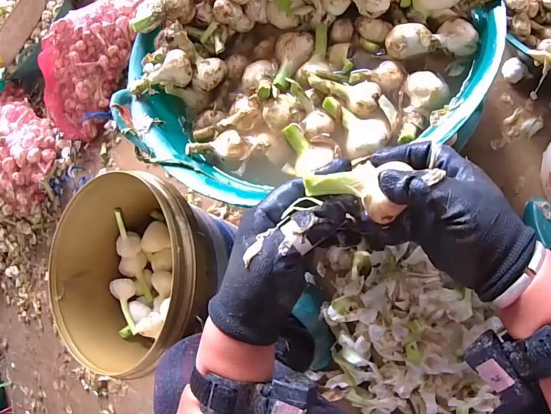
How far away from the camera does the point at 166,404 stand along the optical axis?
1.089 ft

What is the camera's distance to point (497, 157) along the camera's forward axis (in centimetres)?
67.3

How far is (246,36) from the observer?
1.832 ft

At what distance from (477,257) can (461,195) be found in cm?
4.4

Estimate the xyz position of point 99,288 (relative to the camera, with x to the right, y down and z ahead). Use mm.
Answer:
(-335, 145, 644)

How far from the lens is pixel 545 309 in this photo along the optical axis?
0.193 meters

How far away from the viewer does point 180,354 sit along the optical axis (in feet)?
1.209

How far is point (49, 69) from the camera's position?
993mm

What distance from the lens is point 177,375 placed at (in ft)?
1.124

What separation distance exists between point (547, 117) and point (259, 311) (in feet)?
2.435

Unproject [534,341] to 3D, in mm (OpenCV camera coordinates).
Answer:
(171, 90, 199)

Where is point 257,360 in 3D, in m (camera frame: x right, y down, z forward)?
(-0.017, 0.121, 0.284)

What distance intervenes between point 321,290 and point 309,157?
362 mm

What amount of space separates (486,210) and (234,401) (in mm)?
229

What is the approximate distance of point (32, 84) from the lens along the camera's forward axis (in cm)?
140.4

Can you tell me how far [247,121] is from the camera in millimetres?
504

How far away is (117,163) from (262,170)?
2.454 ft

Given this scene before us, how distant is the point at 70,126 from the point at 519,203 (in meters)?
1.245
